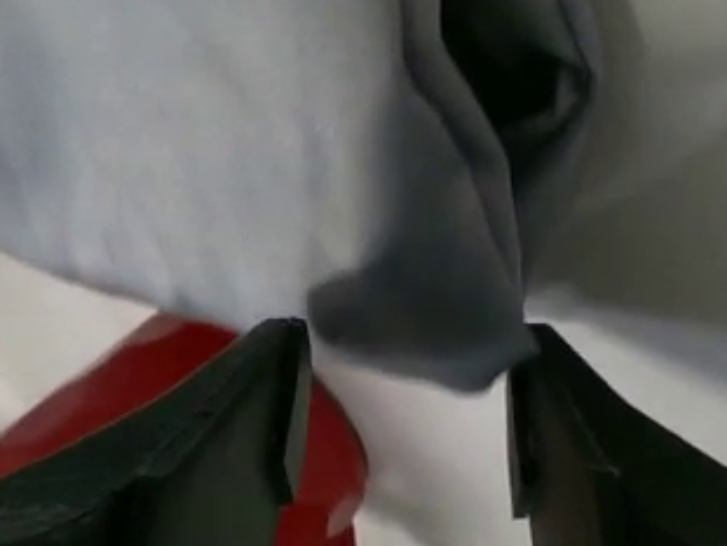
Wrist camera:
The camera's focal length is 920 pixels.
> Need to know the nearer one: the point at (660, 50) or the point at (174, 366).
the point at (660, 50)
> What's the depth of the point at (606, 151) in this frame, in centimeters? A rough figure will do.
13 cm
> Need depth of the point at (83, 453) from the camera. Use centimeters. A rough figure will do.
10 cm
